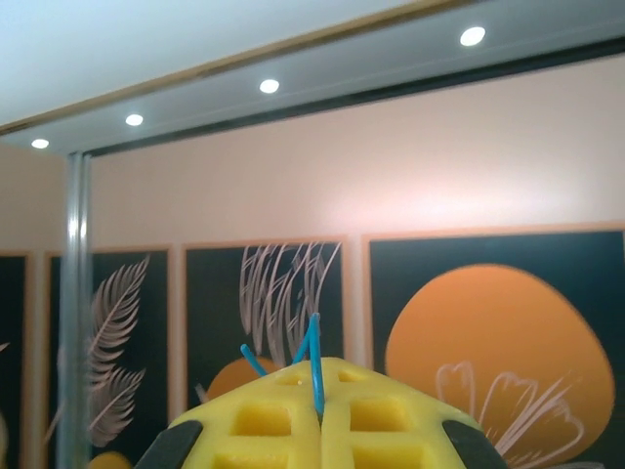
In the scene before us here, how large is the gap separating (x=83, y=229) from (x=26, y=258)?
0.116 metres

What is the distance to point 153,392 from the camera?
0.730m

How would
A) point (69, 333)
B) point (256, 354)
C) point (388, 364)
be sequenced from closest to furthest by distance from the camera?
1. point (388, 364)
2. point (256, 354)
3. point (69, 333)

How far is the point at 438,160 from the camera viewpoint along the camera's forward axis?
53.3 centimetres

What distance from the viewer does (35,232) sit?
2.467ft

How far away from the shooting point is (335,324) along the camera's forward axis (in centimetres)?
58.6

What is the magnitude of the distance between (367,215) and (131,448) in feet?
2.126

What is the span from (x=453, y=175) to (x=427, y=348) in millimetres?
240

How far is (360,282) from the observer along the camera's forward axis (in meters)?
0.572

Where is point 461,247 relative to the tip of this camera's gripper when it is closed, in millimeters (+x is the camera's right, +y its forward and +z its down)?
(198, 424, -22)

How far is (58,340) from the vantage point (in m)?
0.782

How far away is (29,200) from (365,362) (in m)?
0.701

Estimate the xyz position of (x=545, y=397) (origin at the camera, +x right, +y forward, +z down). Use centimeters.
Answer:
(28.6, 46.9, 19.5)

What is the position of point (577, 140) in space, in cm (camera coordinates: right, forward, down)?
(32.4, 46.6, -12.0)

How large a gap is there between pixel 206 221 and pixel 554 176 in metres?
0.541

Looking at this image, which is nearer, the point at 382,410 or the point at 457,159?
the point at 382,410

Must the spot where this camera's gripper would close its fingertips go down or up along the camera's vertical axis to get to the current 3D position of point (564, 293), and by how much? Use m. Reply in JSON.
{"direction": "down", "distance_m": 0.033}

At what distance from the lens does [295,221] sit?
622 millimetres

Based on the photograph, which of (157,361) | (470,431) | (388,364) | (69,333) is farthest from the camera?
(69,333)

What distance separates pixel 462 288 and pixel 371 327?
5.48 inches

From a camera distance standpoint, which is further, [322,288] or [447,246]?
[322,288]

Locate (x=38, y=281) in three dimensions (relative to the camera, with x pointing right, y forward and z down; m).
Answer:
(-0.539, 0.752, 0.085)

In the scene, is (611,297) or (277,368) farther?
(277,368)

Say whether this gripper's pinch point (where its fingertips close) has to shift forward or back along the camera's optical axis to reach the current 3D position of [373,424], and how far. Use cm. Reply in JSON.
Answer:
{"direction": "back", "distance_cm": 2.1}

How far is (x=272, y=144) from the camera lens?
64.5cm

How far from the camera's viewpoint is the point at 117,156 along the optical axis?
0.799 metres

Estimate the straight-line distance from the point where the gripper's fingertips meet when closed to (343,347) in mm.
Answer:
505
